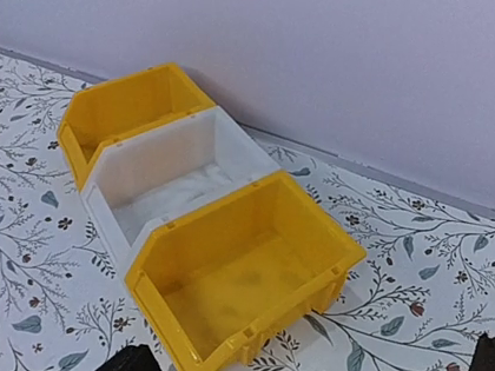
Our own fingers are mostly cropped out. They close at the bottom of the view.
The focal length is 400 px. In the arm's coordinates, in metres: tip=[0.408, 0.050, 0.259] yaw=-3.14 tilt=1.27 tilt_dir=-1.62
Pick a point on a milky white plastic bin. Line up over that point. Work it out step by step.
Milky white plastic bin: pixel (165, 172)
Where the gripper would land: below the image
Gap right in the image: about -0.131 m
Gap up in the image: about 0.284 m
Image right, in the arm's axes = (cos(yaw), sin(yaw)) = (cos(-3.14), sin(-3.14)) = (-1.000, -0.002)
Image up, in the arm's axes = (-sin(yaw), cos(yaw)) = (0.002, -1.000)
Move = gap right * image right + gap up * image up = -0.131 * (-1.000, -0.002) + 0.284 * (0.002, -1.000) = (0.132, -0.284) m
Goal = tip + move = (0.408, 0.050) + (0.132, -0.284) = (0.540, -0.234) m
Distance to move = sqrt(0.132^2 + (-0.284)^2) = 0.313 m
Already lined up (within 0.02 m)? 0.313 >= 0.02, so no
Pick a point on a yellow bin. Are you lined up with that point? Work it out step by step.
Yellow bin: pixel (230, 272)
Where the gripper would land: below the image
Gap right in the image: about -0.042 m
Gap up in the image: about 0.174 m
Image right, in the arm's axes = (cos(yaw), sin(yaw)) = (cos(-3.14), sin(-3.14)) = (-1.000, -0.002)
Image up, in the arm's axes = (-sin(yaw), cos(yaw)) = (0.002, -1.000)
Move = gap right * image right + gap up * image up = -0.042 * (-1.000, -0.002) + 0.174 * (0.002, -1.000) = (0.042, -0.174) m
Goal = tip + move = (0.408, 0.050) + (0.042, -0.174) = (0.450, -0.124) m
Distance to move = sqrt(0.042^2 + (-0.174)^2) = 0.179 m
Lined up (within 0.02 m)? 0.179 >= 0.02, so no
